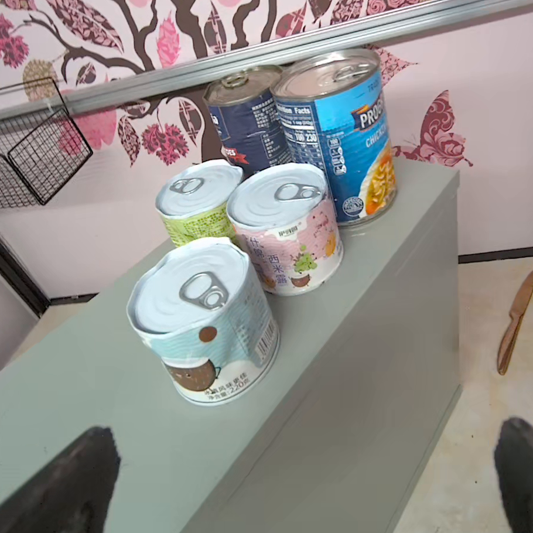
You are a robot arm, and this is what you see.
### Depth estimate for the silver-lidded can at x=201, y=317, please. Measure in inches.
The silver-lidded can at x=201, y=317 sits about 8.2 in away.

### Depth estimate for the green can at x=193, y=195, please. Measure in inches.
The green can at x=193, y=195 sits about 12.5 in away.

